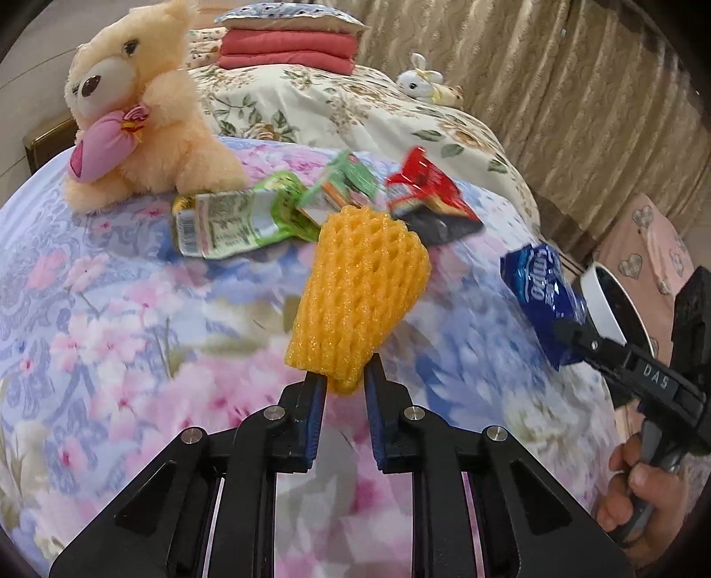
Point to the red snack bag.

(426, 191)

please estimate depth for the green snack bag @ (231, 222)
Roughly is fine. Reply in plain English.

Estimated at 175 mm.

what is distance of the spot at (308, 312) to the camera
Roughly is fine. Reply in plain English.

About 101 mm from the camera.

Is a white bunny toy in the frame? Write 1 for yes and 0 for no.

1

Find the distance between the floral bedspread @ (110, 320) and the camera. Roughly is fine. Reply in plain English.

126 mm, roughly.

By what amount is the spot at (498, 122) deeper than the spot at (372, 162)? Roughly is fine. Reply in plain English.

Something like 936 mm.

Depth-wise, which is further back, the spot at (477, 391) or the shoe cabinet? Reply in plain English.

No shoe cabinet in view, so I can't say.

